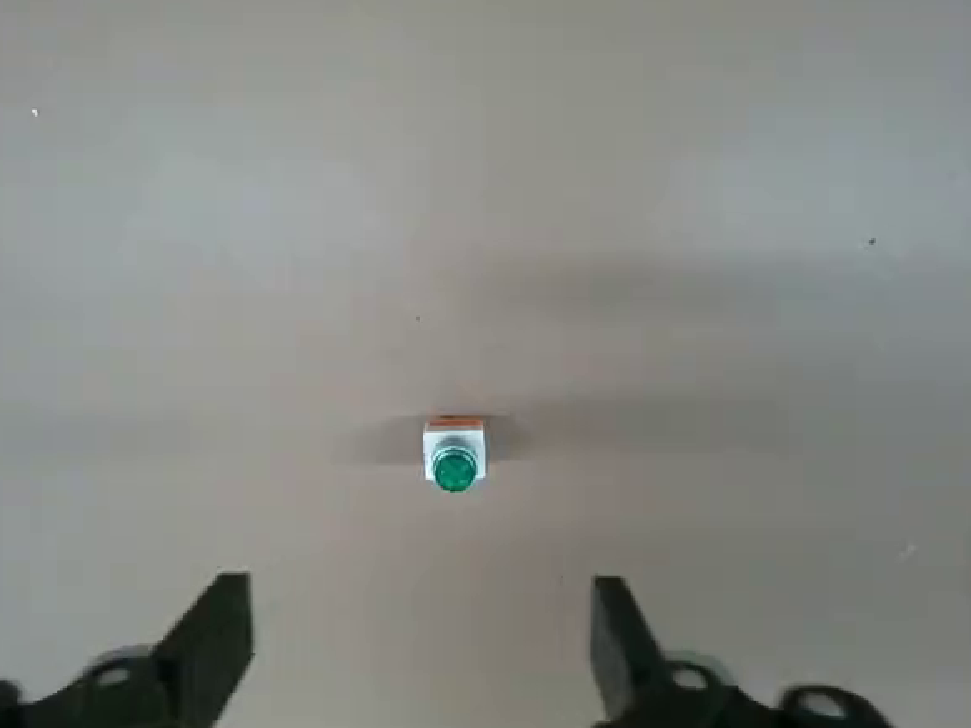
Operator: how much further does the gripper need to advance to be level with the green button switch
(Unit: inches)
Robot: It's 8.4 inches.
